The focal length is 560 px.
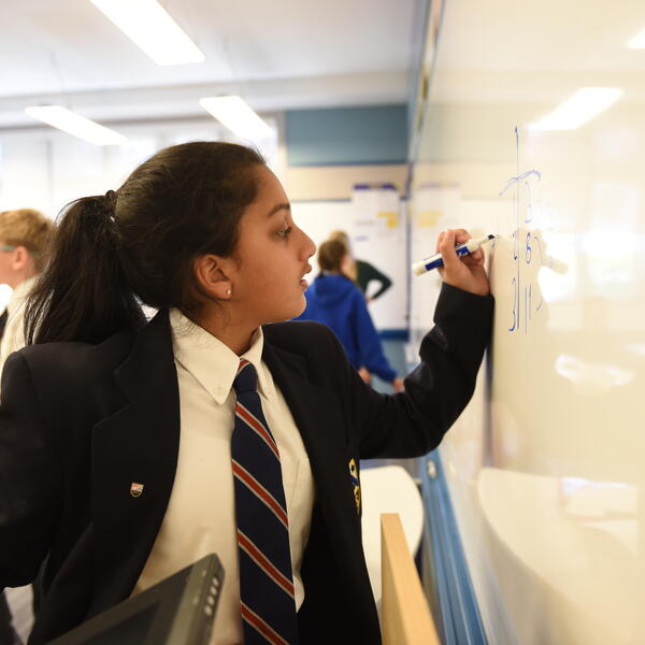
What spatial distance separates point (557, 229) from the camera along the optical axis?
0.50m

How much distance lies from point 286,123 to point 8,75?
2.26 meters

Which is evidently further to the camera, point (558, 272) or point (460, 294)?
point (460, 294)

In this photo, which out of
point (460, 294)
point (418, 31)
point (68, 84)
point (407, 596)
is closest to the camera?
point (407, 596)

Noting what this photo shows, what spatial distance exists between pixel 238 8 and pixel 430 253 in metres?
2.42

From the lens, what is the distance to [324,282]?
10.5 ft

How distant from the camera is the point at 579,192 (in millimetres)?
441

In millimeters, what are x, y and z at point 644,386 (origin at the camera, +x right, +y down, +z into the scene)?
(194, 38, 340)

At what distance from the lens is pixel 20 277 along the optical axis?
186 centimetres

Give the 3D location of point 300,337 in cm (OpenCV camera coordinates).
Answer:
(-4, 3, 101)

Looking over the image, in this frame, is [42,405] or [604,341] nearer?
[604,341]

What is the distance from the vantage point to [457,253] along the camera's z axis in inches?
35.6

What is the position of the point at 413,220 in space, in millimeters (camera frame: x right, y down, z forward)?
(618, -691, 3838)

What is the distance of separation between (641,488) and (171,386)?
62 cm

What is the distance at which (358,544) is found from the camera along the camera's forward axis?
890mm

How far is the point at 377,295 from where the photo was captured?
5.14 m

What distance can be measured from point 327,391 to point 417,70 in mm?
2558

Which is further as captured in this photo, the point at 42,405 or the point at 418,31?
the point at 418,31

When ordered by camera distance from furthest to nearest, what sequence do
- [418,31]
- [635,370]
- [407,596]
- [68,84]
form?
[68,84], [418,31], [407,596], [635,370]

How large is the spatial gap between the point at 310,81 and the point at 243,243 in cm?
420

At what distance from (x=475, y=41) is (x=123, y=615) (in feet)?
2.94

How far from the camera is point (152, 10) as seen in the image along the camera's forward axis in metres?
2.55

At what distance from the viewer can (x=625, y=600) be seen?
1.23 ft
